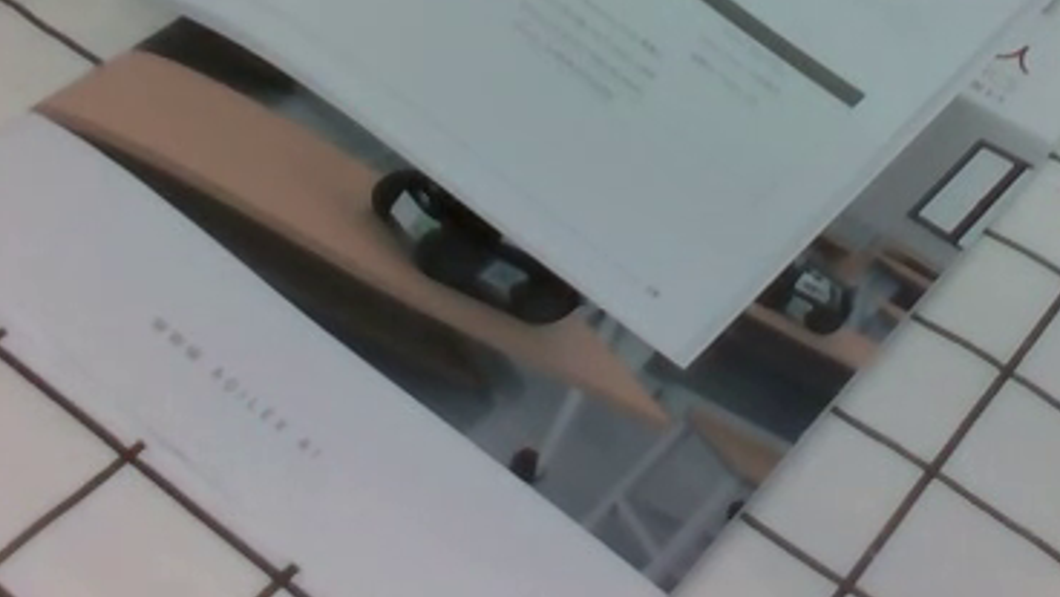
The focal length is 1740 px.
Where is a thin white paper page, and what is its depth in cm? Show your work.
Position in the image: (465, 575)
Opposite edges: (212, 485), (328, 338)
Size in the image = sqrt((328 - 212)**2 + (485 - 338)**2) = 187 px
Actual size ~ 4.4 cm
Distance = focal length * actual size / size in the image = 1740 * 4.4 / 187 = 40.9 cm
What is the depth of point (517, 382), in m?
0.421
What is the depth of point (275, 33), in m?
0.485
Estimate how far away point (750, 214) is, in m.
0.467
